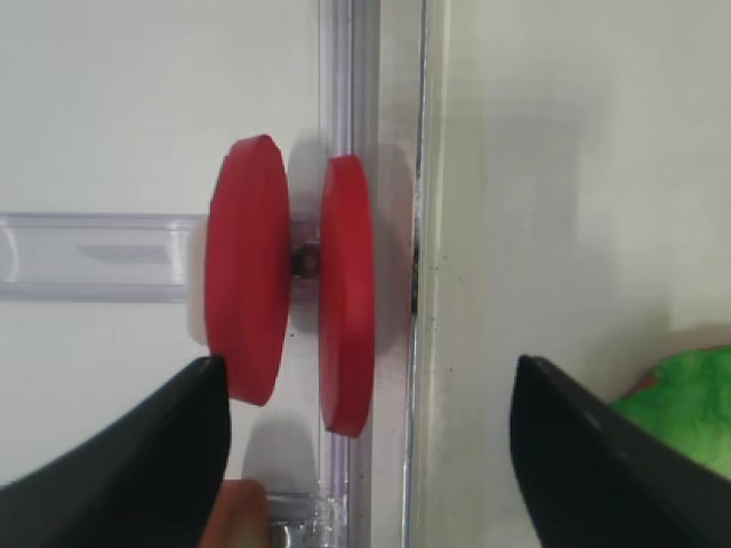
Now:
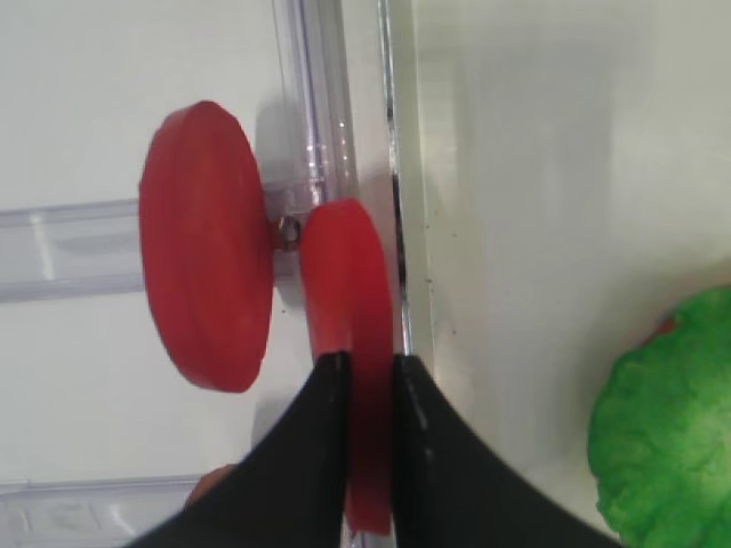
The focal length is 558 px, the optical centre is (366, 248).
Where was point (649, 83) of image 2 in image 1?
[645, 163]
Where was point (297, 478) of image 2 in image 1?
on the gripper
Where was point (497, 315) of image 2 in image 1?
[492, 358]
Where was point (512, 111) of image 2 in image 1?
[523, 173]
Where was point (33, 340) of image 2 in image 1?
[40, 341]
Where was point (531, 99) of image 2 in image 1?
[541, 165]
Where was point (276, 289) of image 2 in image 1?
[290, 313]
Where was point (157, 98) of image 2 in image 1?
[200, 124]
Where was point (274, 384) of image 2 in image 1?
[275, 406]
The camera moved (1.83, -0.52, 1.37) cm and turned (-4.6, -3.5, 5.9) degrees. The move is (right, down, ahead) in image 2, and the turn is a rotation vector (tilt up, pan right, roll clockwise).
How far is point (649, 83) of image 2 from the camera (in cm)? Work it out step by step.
Same point in image 1: (645, 163)
Lens distortion: small
With the camera's turn undone = (645, 163) rotated by (4.6, 3.5, -5.9) degrees = (681, 81)
Disparity in x = 681 - 649 = 32 px
Pixels from centre = 681 - 366 = 315 px
Depth = (focal length * move right - pixels from centre * move ahead) / disparity = (558 * 1.83 - 315 * 1.37) / 32 = (1021.14 - 431.55) / 32 = 589.59 / 32 = 18.4 cm
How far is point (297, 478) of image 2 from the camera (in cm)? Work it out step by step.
Same point in image 1: it moves with the camera, so can't triangulate
Depth: about 7.3 cm
